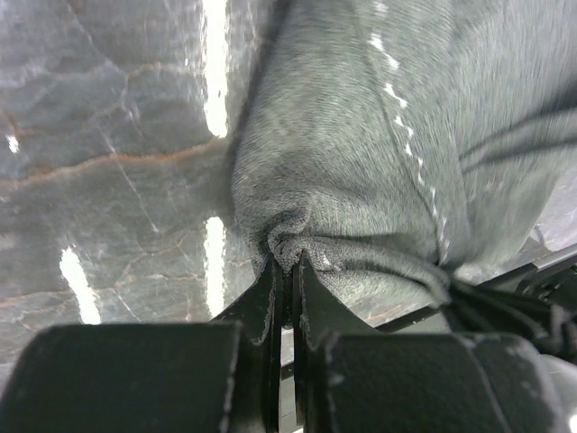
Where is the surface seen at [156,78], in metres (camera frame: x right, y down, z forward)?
(-0.041, -0.042, 0.105)

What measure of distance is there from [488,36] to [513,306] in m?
0.163

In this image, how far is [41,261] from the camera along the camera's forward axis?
0.401 feet

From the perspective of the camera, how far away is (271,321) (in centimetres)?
8.1

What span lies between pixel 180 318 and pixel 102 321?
0.118 ft

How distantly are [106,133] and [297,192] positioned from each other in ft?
0.231

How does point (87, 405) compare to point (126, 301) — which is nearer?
point (87, 405)

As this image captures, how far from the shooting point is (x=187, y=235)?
146 mm

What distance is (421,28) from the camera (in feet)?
0.435

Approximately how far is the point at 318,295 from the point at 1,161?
0.318 feet

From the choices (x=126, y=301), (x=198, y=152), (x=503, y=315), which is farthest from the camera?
(x=503, y=315)

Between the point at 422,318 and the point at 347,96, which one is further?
the point at 422,318

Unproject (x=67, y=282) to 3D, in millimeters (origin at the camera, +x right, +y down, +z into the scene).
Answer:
(-86, 25, 132)

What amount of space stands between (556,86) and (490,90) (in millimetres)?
52

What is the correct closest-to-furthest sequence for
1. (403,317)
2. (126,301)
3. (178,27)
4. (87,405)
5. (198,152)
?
(87,405)
(178,27)
(198,152)
(126,301)
(403,317)

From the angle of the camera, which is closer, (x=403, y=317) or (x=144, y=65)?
(x=144, y=65)

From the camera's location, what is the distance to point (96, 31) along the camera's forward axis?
91 millimetres

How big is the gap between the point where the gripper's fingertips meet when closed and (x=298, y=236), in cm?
1.1

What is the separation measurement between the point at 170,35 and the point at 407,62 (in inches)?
3.52

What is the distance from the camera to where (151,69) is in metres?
0.103

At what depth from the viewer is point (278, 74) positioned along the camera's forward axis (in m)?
0.118

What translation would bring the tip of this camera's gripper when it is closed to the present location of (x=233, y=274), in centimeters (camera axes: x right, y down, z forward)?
(-2.8, 0.9, 2.4)

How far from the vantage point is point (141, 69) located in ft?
0.333

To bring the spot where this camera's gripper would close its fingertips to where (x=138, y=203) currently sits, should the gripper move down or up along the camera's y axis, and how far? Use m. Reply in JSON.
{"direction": "up", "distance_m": 0.024}

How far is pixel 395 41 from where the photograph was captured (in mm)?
130

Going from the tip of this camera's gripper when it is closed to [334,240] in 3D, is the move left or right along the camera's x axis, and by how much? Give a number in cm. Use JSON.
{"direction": "right", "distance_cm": 2.1}

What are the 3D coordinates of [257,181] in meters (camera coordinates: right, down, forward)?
(-0.014, -0.014, 0.134)
